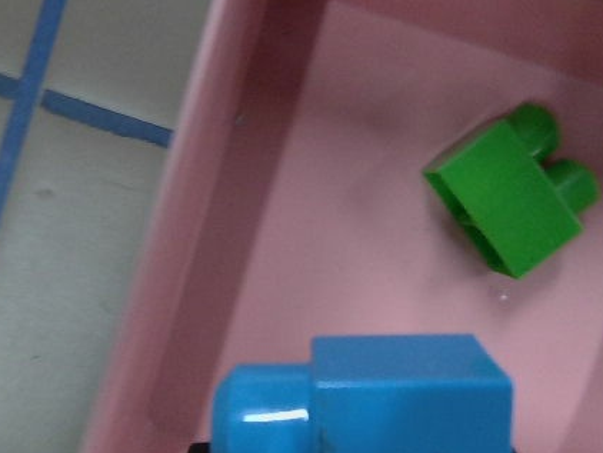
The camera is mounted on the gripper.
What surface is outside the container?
It is a pale greyish surface marked with blue lines.
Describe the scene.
A pink container sits on a pale surface with blue lines. A green toy block with two studs lies inside it, toward the right. A blue toy block is close to the camera at the bottom of the view.
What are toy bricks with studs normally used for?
Building things in play
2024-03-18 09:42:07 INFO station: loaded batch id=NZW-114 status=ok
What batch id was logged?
The logged batch id is NZW-114.
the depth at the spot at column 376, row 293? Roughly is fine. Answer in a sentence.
The camera is 0.33 metres from the spot at column 376, row 293.
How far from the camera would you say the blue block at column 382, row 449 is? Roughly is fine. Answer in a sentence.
I'd say 0.12 metres.
